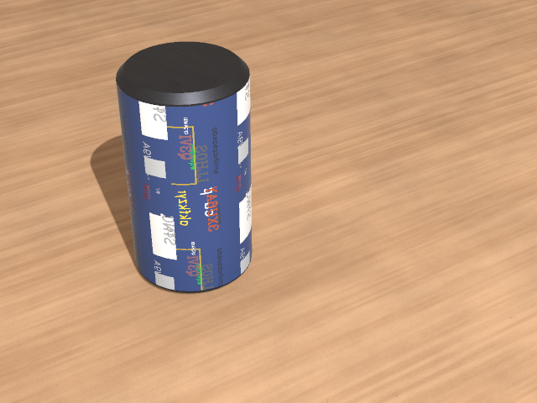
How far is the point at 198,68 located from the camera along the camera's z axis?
1.386 ft

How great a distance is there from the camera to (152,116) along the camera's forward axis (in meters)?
0.406

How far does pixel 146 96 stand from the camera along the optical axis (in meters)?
0.403

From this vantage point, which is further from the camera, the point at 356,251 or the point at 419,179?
the point at 419,179

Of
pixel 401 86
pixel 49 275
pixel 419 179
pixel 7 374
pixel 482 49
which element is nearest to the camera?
pixel 7 374

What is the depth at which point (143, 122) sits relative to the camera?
16.15 inches

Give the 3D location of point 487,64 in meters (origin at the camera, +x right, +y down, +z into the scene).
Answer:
(0.180, -0.112, 0.707)

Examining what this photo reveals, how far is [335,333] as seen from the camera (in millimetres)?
444

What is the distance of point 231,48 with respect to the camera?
0.731 meters

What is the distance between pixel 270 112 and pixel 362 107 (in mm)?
69

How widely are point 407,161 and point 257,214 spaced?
118 mm

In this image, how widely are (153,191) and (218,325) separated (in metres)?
0.078

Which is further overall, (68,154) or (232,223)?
(68,154)

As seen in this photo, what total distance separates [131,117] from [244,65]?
0.205 feet

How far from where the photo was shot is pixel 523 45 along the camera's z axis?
28.99 inches

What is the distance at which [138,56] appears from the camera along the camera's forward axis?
0.433 meters

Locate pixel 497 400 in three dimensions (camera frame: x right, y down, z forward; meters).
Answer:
(0.108, 0.094, 0.407)

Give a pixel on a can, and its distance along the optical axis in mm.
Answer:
(188, 164), 418 mm
